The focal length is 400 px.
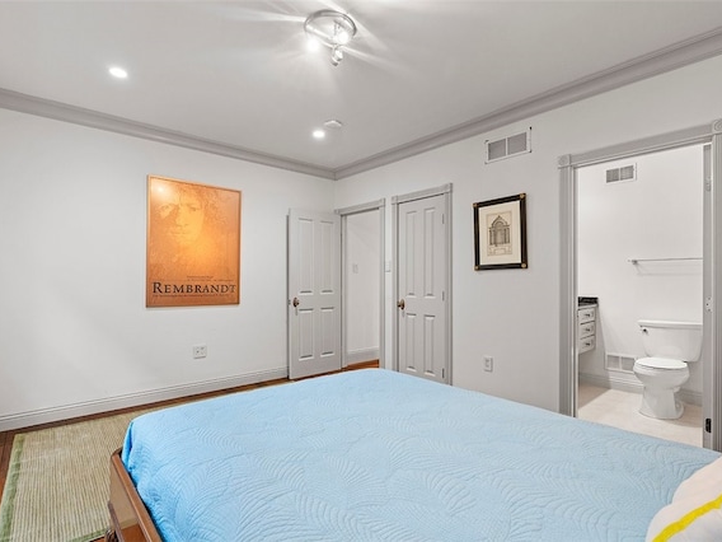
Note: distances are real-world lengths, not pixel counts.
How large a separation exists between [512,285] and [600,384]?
1963 mm

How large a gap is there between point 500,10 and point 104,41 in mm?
2268

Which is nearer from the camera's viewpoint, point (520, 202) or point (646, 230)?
point (520, 202)

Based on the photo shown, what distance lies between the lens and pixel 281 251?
4616 mm

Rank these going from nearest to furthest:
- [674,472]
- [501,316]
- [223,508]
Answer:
[223,508], [674,472], [501,316]

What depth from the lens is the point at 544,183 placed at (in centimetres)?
318

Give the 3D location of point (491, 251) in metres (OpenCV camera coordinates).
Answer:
(1.14, -0.17, 3.51)

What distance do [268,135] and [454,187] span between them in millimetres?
1880

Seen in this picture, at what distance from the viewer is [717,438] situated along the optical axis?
7.83 ft

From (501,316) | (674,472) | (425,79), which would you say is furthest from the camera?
(501,316)

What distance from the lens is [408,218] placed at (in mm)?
4261

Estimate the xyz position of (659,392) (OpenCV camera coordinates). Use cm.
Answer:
(252, 103, 343)

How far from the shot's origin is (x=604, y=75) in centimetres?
279

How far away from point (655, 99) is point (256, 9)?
100 inches

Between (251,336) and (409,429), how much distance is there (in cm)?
320

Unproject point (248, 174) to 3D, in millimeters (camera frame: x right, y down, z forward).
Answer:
(-1256, -1068, 4363)

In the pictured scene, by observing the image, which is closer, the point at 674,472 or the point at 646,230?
the point at 674,472

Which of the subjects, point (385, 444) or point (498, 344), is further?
point (498, 344)

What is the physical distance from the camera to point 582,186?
4.55 m

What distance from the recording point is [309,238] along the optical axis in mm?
4790

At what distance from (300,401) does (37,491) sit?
1640 mm

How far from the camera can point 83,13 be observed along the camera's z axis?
2067mm

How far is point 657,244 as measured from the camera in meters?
4.02
